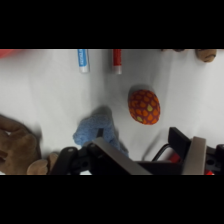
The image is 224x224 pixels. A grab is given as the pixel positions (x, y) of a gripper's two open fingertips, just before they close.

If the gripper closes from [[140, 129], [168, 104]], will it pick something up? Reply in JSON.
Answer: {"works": false, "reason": "slips"}

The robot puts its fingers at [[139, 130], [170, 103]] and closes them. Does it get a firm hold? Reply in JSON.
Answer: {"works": false, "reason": "slips"}

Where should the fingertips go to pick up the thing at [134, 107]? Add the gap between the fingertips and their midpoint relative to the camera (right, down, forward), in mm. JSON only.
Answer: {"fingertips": [[127, 119], [159, 90]], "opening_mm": 83, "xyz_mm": [60, -16, 241]}

